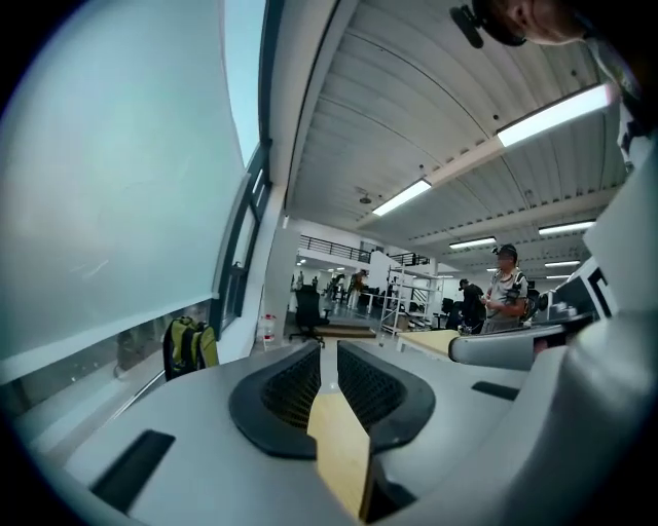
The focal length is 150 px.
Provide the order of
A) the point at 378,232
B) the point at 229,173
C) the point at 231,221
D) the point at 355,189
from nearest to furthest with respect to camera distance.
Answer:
the point at 229,173 < the point at 231,221 < the point at 355,189 < the point at 378,232

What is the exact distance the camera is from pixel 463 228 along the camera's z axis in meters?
2.845

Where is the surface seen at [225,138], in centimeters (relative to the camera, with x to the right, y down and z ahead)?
(-67.7, -84.6, 74.0)

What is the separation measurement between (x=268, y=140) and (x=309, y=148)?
629 mm

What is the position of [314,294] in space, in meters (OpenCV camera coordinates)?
(-0.283, 0.578, 3.078)

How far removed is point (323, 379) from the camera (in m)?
1.538

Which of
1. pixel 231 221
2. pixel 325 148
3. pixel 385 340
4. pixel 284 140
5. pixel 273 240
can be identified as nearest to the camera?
pixel 231 221

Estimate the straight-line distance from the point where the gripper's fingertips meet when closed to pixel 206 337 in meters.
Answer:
0.849

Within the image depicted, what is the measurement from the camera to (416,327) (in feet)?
12.812

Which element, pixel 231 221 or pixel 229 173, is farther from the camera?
pixel 231 221

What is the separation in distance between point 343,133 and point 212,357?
2.395m

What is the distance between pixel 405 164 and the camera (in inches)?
70.33

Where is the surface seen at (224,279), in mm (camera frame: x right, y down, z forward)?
(-922, 127, 1234)

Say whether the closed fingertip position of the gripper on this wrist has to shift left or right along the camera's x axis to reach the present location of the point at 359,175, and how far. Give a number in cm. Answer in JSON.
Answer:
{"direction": "right", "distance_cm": 48.7}

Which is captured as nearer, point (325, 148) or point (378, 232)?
point (325, 148)

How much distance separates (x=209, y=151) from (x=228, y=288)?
5.414 ft

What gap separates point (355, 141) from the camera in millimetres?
1616

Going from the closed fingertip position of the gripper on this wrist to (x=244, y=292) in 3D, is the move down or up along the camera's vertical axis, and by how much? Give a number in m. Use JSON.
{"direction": "down", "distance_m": 0.326}

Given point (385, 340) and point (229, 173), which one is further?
point (385, 340)

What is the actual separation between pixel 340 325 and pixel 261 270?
219.8cm

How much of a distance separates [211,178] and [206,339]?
0.949 metres

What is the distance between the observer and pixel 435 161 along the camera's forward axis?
1566 millimetres

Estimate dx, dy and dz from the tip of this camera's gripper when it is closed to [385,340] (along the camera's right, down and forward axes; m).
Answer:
(1.286, 1.656, 3.108)

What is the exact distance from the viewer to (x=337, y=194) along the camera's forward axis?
290.4 centimetres

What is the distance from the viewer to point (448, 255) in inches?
162.68

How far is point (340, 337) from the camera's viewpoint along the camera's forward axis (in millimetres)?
3074

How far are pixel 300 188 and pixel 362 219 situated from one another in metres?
1.653
